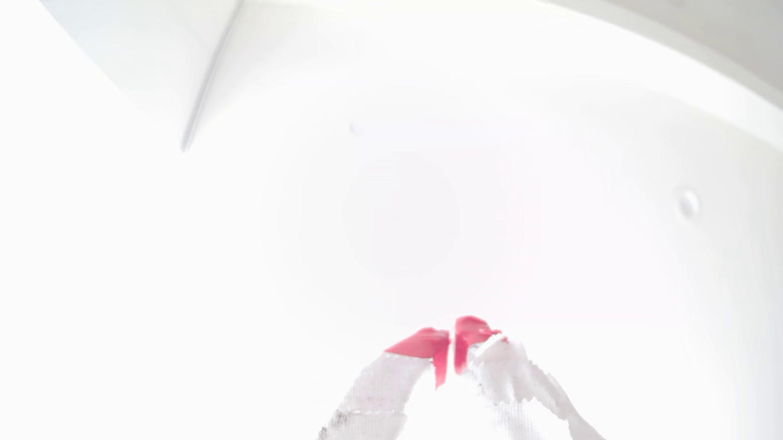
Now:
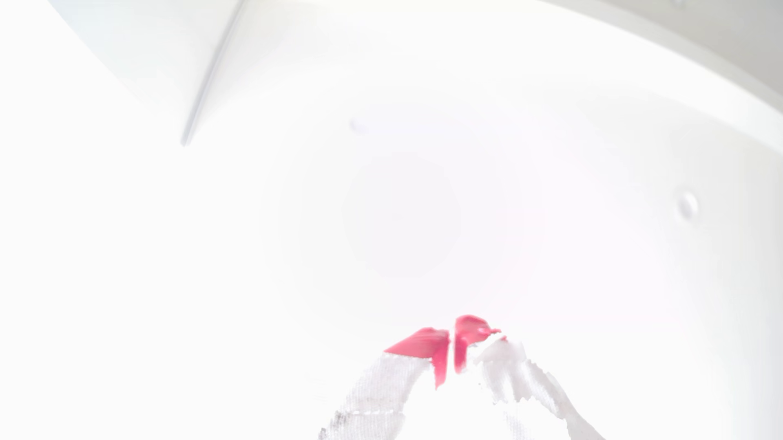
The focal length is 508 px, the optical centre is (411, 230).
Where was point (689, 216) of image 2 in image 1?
[689, 215]
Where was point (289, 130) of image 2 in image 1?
[287, 132]
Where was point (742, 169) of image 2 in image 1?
[742, 167]
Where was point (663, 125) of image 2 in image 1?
[663, 123]
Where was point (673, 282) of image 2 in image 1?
[673, 282]
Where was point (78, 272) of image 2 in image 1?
[79, 275]
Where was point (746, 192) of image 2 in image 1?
[747, 190]
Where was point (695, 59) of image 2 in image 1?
[695, 56]
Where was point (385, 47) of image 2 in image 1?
[382, 48]
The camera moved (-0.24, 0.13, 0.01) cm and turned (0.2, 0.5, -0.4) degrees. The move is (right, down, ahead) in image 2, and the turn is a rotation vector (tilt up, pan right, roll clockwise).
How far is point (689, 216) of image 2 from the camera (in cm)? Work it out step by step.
In image 1: (689, 215)
Lens distortion: too large to triangulate
Estimated depth ≈ 21.9 cm
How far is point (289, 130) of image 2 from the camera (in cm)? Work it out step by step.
In image 1: (287, 132)
Lens distortion: small
Corrected for the turn = (287, 132) rotated by (-0.2, -0.5, 0.4) degrees = (283, 133)
Parallax in x = 283 - 289 = -6 px, too small to triangulate
Estimated depth ≈ 21.3 cm
